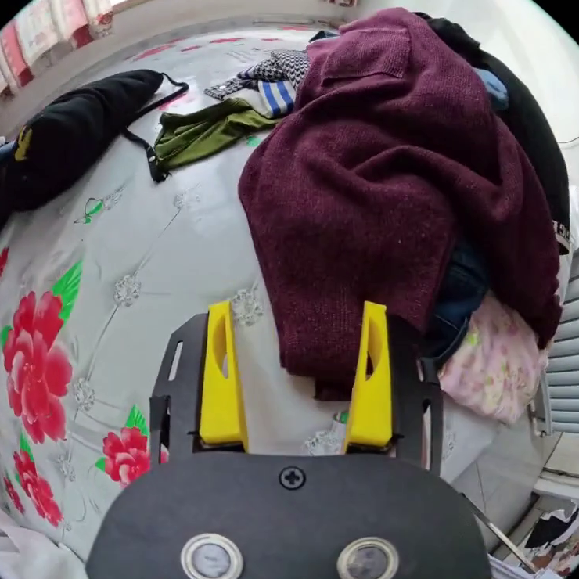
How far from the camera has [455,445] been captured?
0.518 ft

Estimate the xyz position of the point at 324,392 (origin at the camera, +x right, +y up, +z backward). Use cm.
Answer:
(2.8, -8.1, -16.1)

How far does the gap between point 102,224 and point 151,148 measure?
13.2 centimetres

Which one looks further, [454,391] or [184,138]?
[184,138]

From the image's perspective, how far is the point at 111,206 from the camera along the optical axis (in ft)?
0.693

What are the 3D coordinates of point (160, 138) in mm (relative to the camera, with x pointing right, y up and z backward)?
(-183, 223, -242)

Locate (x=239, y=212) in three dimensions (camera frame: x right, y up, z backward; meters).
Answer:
(-0.051, 0.080, -0.217)

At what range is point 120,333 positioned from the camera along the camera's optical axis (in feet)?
0.545

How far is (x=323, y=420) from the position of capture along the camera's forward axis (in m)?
0.159

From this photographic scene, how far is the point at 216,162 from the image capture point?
24.1cm

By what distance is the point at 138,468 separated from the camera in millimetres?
127

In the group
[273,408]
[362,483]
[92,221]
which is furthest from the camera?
[92,221]

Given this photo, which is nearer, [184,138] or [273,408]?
[273,408]

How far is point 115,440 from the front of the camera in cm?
13.2

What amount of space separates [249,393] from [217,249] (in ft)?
0.436

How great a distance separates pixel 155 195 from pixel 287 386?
0.834ft

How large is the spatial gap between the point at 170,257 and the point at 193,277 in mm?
34

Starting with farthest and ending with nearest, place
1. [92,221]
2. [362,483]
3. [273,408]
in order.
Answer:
[92,221]
[273,408]
[362,483]

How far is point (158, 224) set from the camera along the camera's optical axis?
0.677 feet

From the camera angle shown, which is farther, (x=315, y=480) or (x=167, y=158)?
(x=167, y=158)

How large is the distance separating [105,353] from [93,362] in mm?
19

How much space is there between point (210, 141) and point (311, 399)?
324 millimetres

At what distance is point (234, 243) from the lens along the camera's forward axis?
0.204 m
